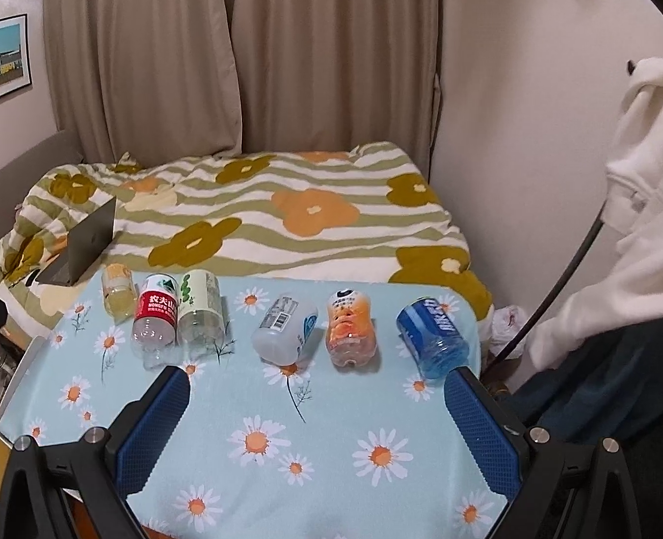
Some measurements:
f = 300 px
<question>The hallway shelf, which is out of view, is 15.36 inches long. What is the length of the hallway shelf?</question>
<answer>15.36 inches</answer>
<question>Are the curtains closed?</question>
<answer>Yes, the curtains are drawn closed.</answer>
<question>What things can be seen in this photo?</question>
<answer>There are plastic bottles on a cloth-covered table, a laptop, a bed with patterned bedding, curtains, a framed picture and a gripper.</answer>
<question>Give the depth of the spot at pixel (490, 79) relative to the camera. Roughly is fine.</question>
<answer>I'd estimate 0.80 meters.</answer>
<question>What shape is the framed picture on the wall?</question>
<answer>Rectangular</answer>
